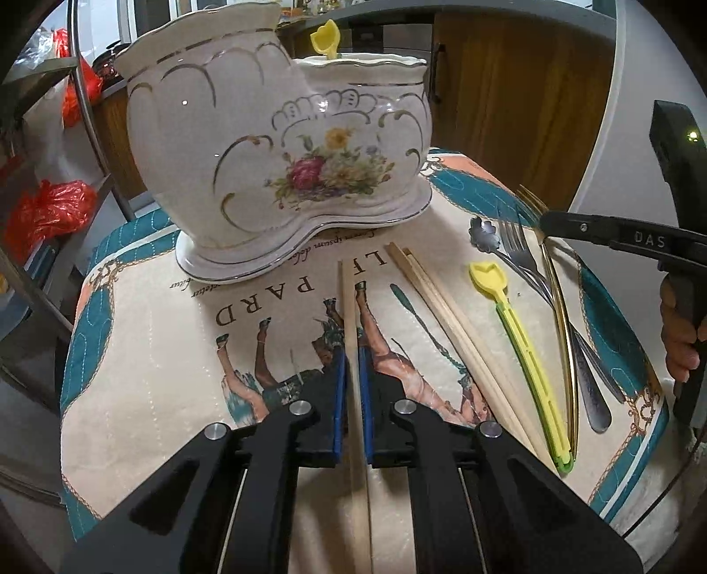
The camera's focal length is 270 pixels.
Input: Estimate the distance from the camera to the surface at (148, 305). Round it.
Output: Somewhere near 15 cm.
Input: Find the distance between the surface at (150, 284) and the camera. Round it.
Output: I'd say 16 cm.
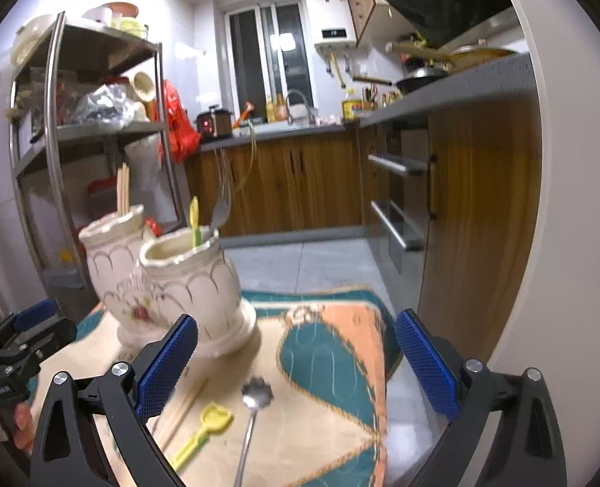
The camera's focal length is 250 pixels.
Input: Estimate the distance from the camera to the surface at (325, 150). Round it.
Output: Somewhere near 148 cm.
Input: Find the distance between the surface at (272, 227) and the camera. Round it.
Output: I'd say 171 cm.
